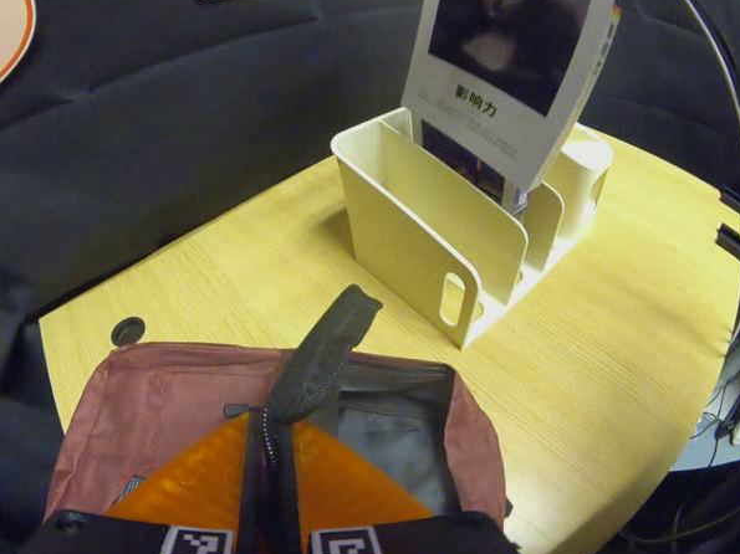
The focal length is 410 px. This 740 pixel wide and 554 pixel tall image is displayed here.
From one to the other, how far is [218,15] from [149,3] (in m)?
0.091

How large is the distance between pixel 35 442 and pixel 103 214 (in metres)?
0.399

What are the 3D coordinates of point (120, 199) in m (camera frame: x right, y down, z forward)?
(-0.336, -0.122, 0.454)

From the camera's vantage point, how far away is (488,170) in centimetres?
42.0

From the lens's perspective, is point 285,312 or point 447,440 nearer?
point 447,440

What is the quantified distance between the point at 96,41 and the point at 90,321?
0.460 metres

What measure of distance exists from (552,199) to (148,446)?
0.520 meters

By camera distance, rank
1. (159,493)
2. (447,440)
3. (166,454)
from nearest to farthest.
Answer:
(159,493)
(166,454)
(447,440)

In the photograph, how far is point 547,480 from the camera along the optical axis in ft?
1.110

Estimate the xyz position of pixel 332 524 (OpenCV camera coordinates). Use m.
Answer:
(-0.004, 0.066, 0.077)

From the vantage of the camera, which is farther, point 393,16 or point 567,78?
point 393,16

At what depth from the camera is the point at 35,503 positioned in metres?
0.317

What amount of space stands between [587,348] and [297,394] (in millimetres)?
430

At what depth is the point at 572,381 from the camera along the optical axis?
41.5 cm

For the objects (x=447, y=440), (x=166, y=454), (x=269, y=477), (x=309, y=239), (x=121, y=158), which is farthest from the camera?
(x=309, y=239)

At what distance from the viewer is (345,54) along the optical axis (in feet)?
1.775

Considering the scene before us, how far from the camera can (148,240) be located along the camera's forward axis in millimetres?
546

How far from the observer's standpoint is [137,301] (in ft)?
1.712

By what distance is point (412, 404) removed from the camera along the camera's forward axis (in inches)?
14.84

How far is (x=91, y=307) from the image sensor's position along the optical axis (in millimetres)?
512

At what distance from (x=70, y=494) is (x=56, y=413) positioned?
290 millimetres

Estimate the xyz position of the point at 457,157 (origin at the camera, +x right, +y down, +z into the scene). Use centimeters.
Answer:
(11.0, -15.6, 44.8)

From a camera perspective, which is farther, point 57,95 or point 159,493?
point 57,95
